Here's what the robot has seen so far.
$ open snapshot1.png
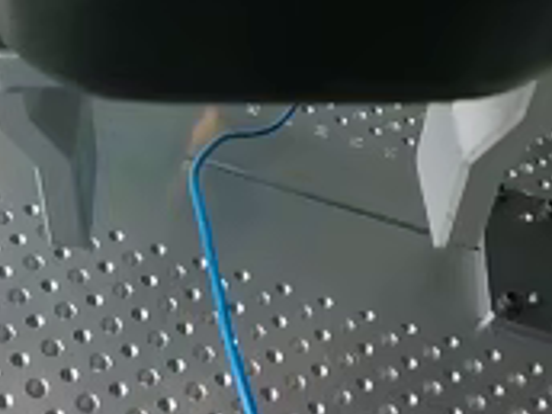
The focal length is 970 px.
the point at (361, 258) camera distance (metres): 0.477
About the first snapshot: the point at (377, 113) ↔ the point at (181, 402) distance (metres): 0.245
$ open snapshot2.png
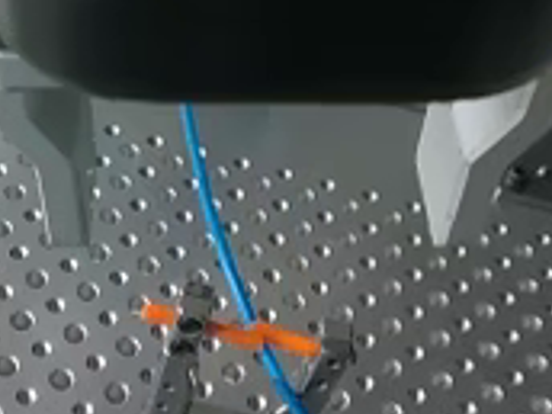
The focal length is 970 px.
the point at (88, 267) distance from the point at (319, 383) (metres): 0.215
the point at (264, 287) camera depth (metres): 0.391
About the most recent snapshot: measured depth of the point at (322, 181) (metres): 0.441
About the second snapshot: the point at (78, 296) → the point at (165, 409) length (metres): 0.186
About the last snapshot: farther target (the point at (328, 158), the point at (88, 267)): point at (328, 158)
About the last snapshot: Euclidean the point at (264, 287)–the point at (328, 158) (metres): 0.087
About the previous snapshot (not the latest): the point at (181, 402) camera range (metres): 0.383
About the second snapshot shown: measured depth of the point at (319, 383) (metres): 0.175
